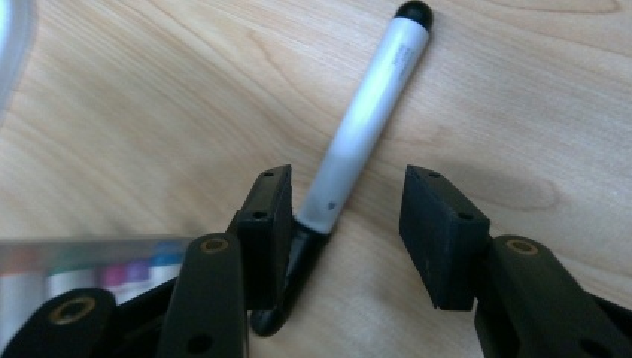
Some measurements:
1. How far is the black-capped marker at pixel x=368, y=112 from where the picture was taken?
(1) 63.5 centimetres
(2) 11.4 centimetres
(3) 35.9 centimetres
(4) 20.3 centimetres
2
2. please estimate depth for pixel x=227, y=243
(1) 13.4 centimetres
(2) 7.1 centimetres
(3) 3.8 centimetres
2
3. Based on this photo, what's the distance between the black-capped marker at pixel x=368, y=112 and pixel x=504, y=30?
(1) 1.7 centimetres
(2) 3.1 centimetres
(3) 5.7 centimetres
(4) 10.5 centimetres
3
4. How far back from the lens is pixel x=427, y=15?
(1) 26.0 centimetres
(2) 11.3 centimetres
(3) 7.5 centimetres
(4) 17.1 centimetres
2
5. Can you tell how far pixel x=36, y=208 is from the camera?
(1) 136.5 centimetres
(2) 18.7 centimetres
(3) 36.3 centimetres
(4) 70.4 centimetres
2
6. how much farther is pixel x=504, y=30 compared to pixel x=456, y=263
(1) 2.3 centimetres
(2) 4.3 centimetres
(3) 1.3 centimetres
2
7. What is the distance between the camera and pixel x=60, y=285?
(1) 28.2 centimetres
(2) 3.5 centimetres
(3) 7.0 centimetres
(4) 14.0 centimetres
4
